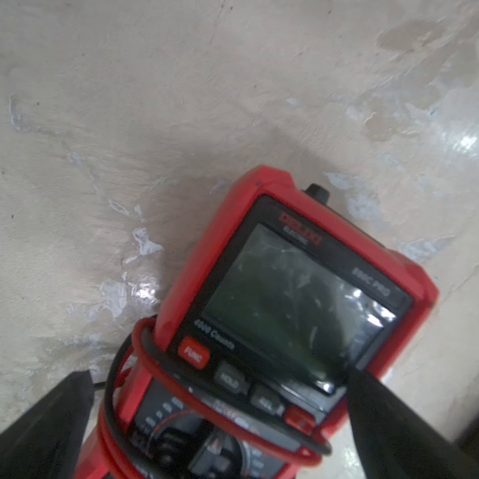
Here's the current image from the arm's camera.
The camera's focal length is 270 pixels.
Question: Please say whether the red multimeter near (286, 298) lies to the right of the robot's hand. Answer yes or no.
Answer: Yes

Question: The red multimeter near (286, 298) is how far from the camera?
Answer: 91 mm

Question: up/down in my cam frame to face the red multimeter near (286, 298)
Answer: Up

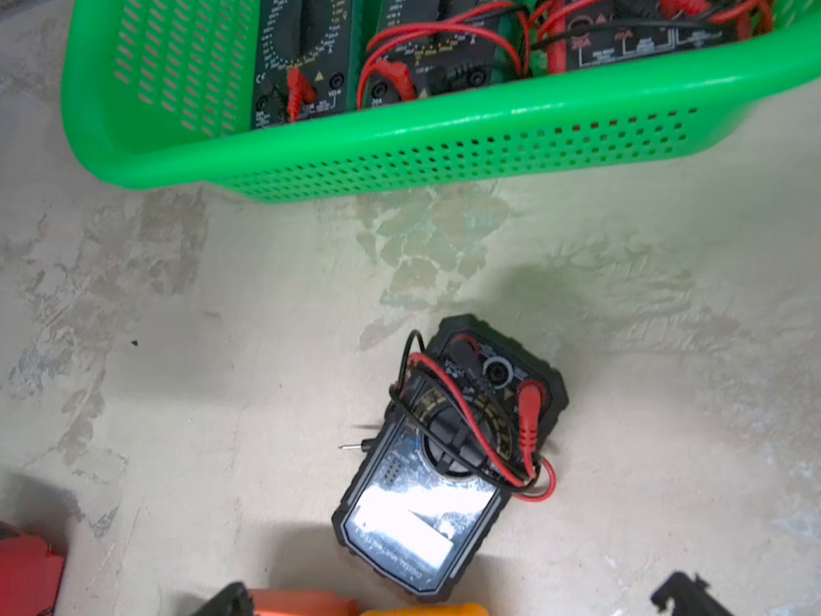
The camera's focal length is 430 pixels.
Question: The small black multimeter near (452, 451) is how far from the camera?
Answer: 185 mm

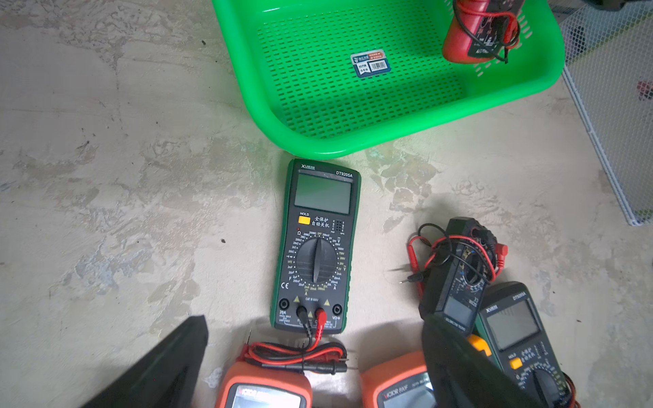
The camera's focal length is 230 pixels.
Question: The basket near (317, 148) is how far from the camera?
Answer: 184 mm

